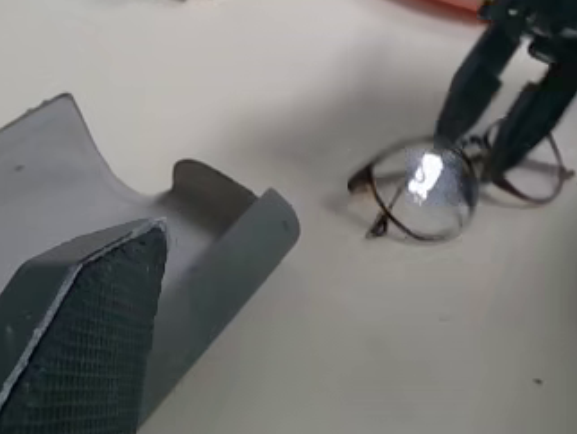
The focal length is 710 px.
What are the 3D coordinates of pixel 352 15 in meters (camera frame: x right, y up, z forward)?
(0.043, 0.138, 0.474)

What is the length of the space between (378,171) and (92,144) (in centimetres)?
13.0

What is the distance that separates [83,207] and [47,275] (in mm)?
223

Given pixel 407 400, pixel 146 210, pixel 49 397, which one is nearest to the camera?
pixel 49 397

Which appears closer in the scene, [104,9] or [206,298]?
[206,298]

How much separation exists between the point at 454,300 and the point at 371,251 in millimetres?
40

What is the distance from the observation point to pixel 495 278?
0.959 ft

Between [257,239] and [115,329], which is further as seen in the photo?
[257,239]

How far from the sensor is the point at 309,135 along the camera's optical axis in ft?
1.166

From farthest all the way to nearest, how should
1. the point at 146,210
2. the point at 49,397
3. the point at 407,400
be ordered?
the point at 146,210
the point at 407,400
the point at 49,397

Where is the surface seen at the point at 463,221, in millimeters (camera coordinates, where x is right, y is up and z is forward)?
(79, -2, 318)

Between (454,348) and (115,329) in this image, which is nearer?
(115,329)

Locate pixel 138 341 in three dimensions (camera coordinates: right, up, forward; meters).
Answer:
(-0.019, -0.016, 0.093)

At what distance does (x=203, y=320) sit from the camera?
0.244 metres

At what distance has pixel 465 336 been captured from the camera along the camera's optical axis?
26.7 cm

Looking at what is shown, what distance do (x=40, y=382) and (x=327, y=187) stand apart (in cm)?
26.3

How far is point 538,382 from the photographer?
254mm

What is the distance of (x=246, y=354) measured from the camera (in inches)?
9.84

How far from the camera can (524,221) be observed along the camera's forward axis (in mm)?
323

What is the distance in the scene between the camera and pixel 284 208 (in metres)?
0.268

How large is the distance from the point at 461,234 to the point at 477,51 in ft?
0.291

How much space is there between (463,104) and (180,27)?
187mm

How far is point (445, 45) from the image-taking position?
1.489 ft
